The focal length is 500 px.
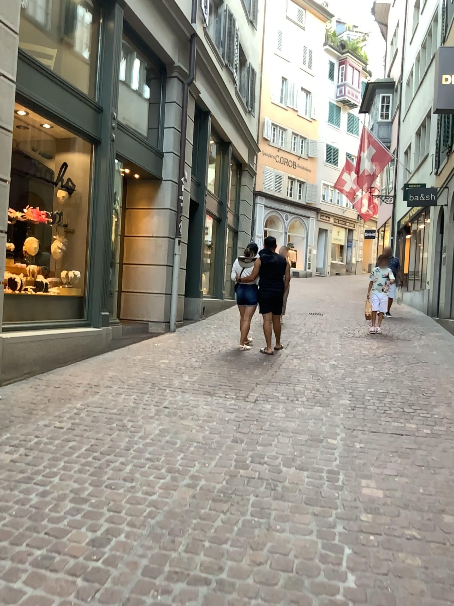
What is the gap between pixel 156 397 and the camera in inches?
175

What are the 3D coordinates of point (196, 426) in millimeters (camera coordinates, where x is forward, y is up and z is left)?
(3824, -984, 226)

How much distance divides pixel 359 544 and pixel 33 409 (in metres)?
2.77

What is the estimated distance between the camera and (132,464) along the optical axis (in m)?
3.11

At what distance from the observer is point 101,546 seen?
2240 millimetres

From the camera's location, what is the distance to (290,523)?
2.49m

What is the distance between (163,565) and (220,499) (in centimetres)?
63

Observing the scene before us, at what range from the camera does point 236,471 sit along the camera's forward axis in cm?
308

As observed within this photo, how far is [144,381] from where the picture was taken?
195 inches

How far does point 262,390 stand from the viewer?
15.9 ft

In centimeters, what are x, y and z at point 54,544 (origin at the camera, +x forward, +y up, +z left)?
(224, -110, 76)

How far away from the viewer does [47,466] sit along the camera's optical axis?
3023mm

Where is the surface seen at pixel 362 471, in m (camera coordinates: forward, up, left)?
(3.12, -1.08, -0.84)

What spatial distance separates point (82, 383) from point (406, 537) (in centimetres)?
327

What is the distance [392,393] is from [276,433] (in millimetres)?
1742

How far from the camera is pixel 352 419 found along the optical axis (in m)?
4.11
